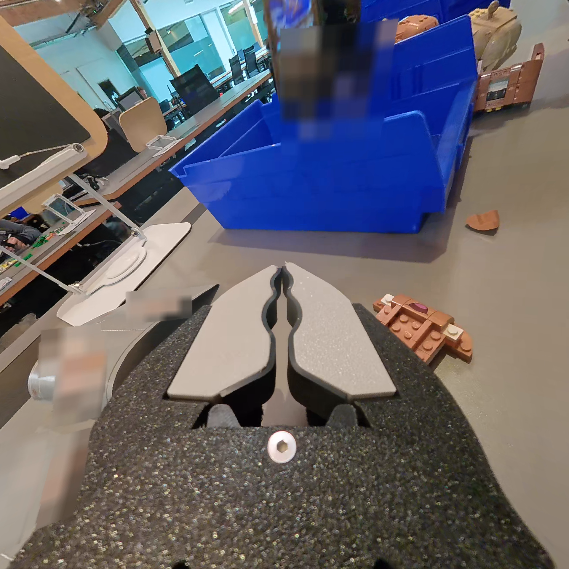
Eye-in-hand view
(1) From this vantage point, how far off is the small brown lego assembly at <421, 326> (centimetres)?
Solution: The small brown lego assembly at <421, 326> is at a depth of 13.8 cm.
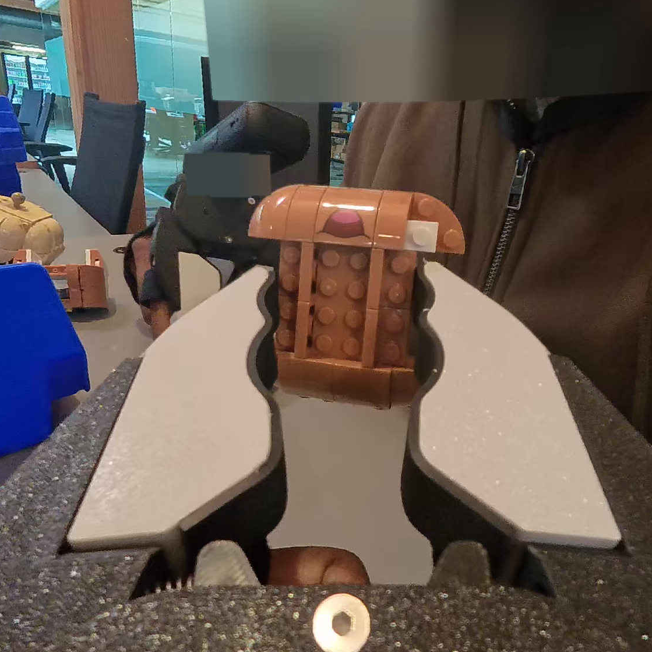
(2) From this vantage point, how far off is the brown brick assembly at <347, 291> (centimetres)?
Solution: The brown brick assembly at <347, 291> is at a depth of 12.9 cm.
